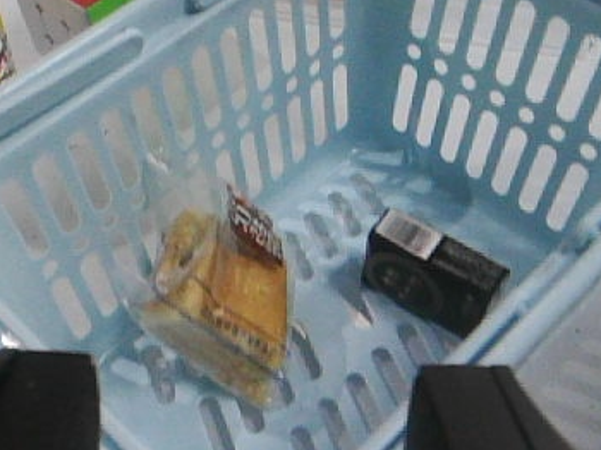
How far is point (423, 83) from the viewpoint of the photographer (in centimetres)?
50.1

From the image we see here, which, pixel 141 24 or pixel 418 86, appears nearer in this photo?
pixel 141 24

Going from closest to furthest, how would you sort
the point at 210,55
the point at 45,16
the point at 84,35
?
the point at 84,35 → the point at 210,55 → the point at 45,16

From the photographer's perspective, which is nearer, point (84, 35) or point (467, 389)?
point (467, 389)

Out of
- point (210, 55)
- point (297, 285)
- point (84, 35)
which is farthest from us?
point (297, 285)

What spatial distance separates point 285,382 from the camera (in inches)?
18.31

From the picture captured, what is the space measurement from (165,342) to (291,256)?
0.370 feet

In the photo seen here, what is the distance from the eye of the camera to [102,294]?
1.564ft

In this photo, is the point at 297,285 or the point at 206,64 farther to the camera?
the point at 297,285

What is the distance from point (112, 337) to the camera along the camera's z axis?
0.477 meters

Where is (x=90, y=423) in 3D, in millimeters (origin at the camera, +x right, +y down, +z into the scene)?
(-27, 25, 107)

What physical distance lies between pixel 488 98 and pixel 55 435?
0.410 metres

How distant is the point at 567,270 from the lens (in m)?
0.296

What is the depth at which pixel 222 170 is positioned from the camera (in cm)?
49.5

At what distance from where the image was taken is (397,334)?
1.575 feet

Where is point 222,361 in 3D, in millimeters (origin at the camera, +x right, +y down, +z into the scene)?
(-40, 70, 433)

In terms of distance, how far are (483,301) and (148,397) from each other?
188mm

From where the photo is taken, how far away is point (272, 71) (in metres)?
0.469

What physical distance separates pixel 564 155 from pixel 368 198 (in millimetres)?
131

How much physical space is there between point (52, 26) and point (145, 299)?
0.250 meters

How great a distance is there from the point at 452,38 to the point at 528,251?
0.135 m

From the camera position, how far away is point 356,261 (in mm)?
510

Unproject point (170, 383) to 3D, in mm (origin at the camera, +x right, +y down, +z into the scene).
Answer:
(-72, 88, 465)
